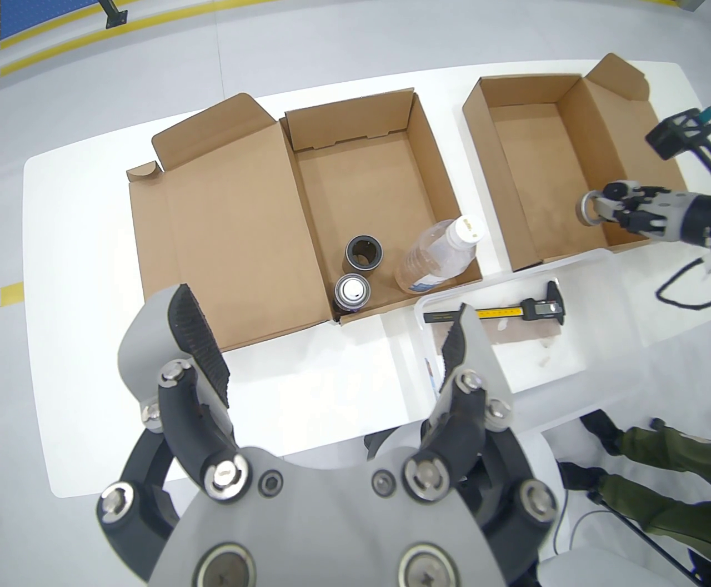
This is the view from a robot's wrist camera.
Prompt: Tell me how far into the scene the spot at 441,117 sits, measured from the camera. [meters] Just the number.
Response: 0.471

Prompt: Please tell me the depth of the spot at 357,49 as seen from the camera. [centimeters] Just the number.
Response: 141.3

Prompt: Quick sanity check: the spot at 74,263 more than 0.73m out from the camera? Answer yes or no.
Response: No.

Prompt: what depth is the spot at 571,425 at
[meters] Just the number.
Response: 1.102

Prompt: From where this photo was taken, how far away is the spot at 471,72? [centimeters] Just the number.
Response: 48.9

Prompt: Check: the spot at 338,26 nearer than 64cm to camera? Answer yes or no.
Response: No.

